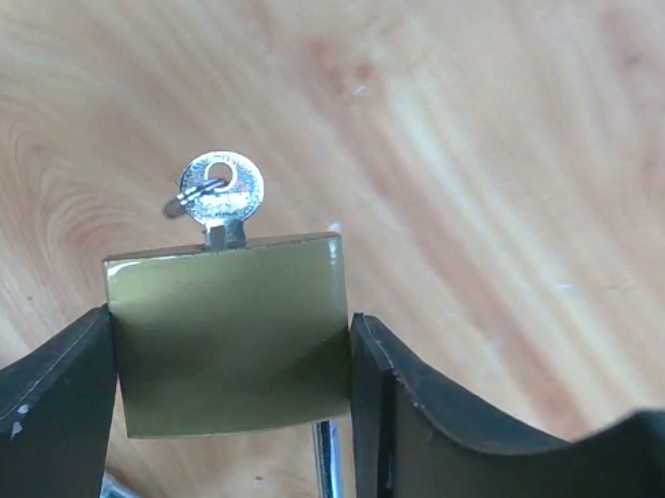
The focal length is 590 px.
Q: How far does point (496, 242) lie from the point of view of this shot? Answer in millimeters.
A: 225 millimeters from the camera.
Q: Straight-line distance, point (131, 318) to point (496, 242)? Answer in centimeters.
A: Straight line: 14.3 centimeters.
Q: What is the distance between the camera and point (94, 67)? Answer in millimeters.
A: Approximately 192 millimeters.
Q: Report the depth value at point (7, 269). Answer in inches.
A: It's roughly 7.0 inches from the lens.
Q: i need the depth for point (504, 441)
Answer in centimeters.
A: Estimated at 7.4 centimeters.
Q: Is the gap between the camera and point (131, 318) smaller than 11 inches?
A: Yes.
